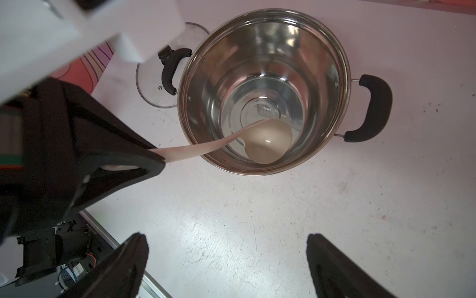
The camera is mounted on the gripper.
the spoon left/right of gripper:
right
the round steel pot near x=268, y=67 left/right of gripper:
right
the spoon approach depth from fingertips (centimetres):
22.0
